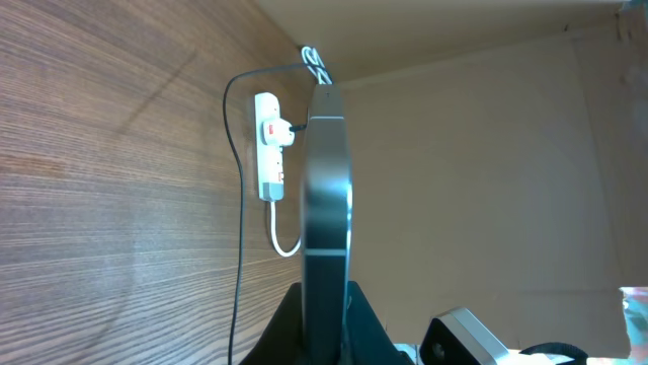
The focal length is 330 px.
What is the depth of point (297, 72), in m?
0.81
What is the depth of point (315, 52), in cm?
85.6
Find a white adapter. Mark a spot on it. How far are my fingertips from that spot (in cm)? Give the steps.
Where the fingertips would meet: at (321, 299), depth ≈ 9.5 cm
White adapter: at (275, 137), depth ≈ 59.0 cm
Forward = object depth − fingertip depth = 59.0 − 9.5 = 49.5 cm
Right of the fingertips ≈ -8.7 cm
Down from the fingertips ≈ -11.6 cm
Total distance = √(forward² + right² + down²) = √(49.5² + (-8.7)² + (-11.6)²) = 51.6 cm
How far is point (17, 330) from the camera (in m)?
0.27
